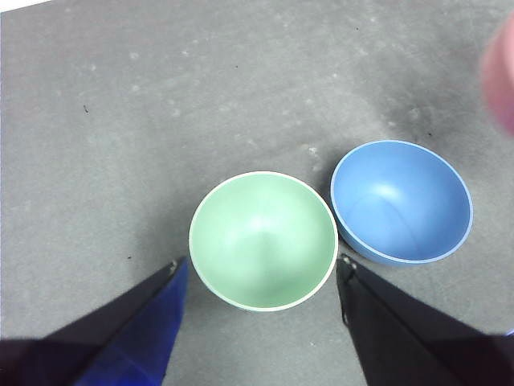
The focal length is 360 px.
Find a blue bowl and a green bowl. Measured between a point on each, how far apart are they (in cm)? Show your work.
Blue bowl: pixel (402, 204), depth ≈ 46.2 cm
Green bowl: pixel (263, 231), depth ≈ 44.1 cm
Offset in the image plane ≈ 17.9 cm
Depth offset = 46.2 - 44.1 = 2.1 cm
Straight-line distance = √(offset in the image plane² + depth offset²) = √(17.9² + 2.1²) = 18.0 cm
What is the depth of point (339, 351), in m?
0.385
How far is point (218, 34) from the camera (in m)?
0.635
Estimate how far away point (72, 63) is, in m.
0.593
